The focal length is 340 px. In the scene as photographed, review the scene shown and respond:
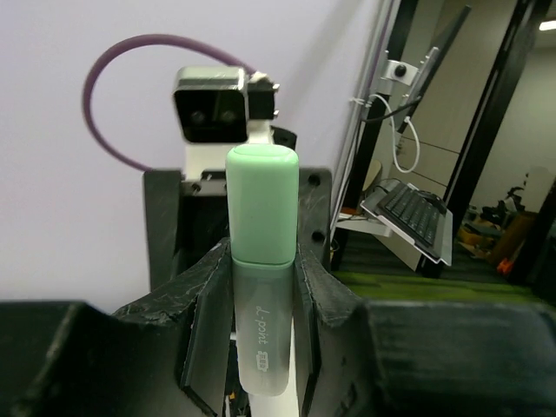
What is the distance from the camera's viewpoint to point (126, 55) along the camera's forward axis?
59.1cm

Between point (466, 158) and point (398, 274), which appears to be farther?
point (398, 274)

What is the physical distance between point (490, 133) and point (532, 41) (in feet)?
2.563

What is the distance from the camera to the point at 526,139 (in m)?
3.677

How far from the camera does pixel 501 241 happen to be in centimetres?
410.0

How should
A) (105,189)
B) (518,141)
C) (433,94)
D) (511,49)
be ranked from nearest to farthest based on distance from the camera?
(105,189) < (511,49) < (433,94) < (518,141)

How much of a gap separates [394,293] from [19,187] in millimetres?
2883

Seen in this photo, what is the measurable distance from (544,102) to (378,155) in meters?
1.737

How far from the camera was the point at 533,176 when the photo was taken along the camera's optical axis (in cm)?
376.2

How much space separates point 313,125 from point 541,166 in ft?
13.197

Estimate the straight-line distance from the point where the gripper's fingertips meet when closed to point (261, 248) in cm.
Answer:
2.9

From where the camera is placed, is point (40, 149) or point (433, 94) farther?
point (433, 94)

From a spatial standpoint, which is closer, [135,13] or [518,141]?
[135,13]

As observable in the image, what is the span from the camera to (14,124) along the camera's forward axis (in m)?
0.605

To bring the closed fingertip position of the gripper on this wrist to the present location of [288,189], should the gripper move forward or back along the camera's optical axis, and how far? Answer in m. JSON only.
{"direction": "back", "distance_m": 0.038}

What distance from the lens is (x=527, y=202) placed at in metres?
3.836

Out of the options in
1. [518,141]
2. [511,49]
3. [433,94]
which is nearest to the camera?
[511,49]

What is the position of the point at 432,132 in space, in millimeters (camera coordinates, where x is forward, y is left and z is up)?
(3414, -1551, 796)

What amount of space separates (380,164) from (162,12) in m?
3.658

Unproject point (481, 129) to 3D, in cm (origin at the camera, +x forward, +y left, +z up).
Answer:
(302.5, -182.4, 73.1)

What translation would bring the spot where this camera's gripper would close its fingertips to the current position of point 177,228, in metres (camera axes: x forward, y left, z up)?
(0.033, 0.048, 0.008)

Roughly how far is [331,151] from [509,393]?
0.729 metres

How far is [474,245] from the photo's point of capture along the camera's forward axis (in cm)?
437.4

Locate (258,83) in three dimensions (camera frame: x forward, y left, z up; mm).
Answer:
(205, 12, 77)

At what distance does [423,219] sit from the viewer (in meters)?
0.727

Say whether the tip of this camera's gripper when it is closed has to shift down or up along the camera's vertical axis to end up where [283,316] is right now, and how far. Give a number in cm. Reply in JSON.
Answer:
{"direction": "down", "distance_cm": 2.6}

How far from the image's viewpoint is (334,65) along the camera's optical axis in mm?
668
